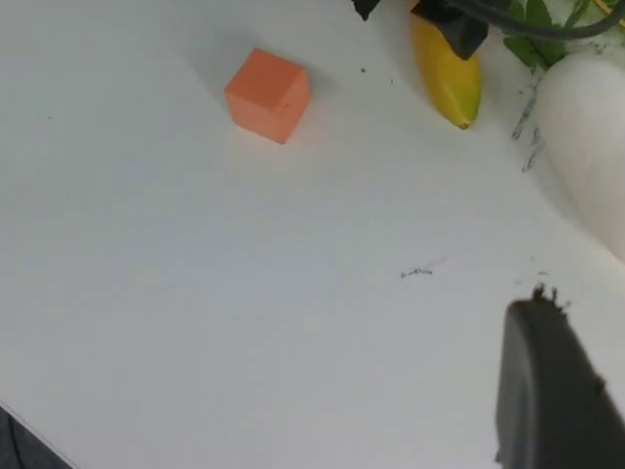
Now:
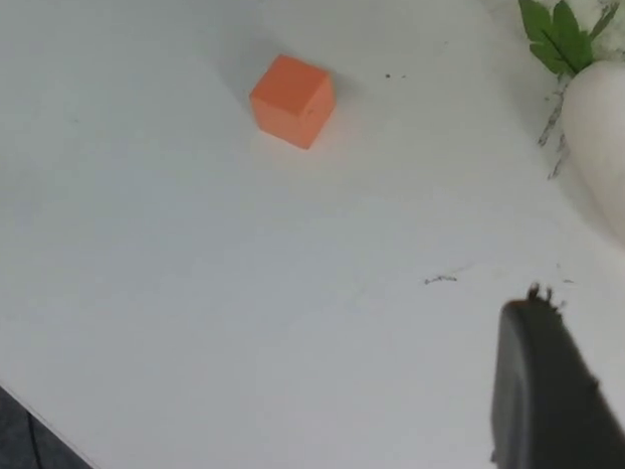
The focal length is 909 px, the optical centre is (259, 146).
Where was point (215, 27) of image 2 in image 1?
[190, 22]
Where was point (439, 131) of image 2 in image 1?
[415, 125]
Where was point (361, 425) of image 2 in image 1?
[338, 419]
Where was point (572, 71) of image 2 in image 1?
[545, 64]
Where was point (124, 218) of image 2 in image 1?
[99, 215]
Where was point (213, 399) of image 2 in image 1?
[190, 395]
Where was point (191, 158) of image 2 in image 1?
[167, 154]
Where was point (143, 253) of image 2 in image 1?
[119, 249]
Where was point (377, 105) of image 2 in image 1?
[353, 99]
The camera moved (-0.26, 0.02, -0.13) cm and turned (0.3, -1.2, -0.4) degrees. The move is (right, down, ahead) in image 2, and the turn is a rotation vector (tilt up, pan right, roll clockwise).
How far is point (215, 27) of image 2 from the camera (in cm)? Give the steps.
In image 1: (190, 22)
Lens distortion: small
With the camera's turn undone = (190, 22) rotated by (-0.3, 1.2, 0.4) degrees = (210, 27)
Disparity in x = 210 − 215 = -5 px, too small to triangulate
Depth ≈ 61.4 cm
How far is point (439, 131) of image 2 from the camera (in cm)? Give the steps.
In image 1: (415, 125)
Lens distortion: small
With the camera's turn undone = (415, 125) rotated by (-0.3, 1.2, 0.4) degrees = (435, 131)
Disparity in x = 435 − 439 = -4 px, too small to triangulate
Depth ≈ 53.5 cm
